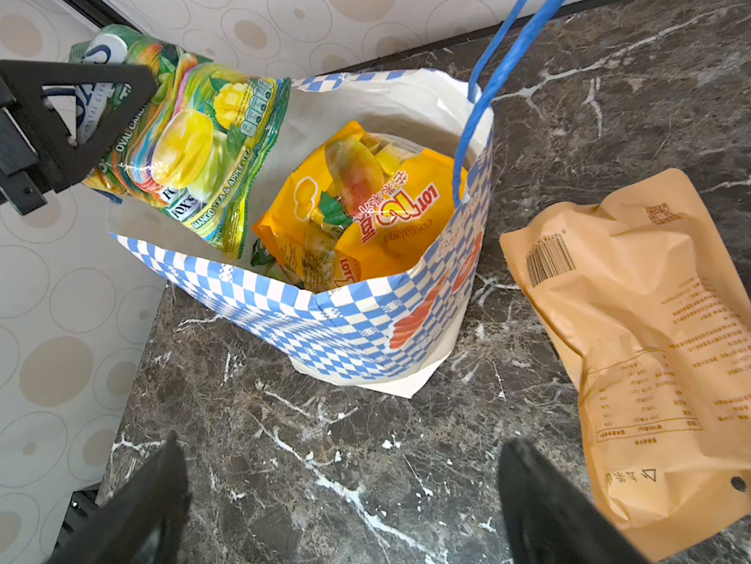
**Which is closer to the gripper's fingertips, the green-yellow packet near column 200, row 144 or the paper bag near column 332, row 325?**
the paper bag

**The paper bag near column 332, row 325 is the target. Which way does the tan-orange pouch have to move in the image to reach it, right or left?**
left

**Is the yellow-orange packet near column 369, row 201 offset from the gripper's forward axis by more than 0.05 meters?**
no

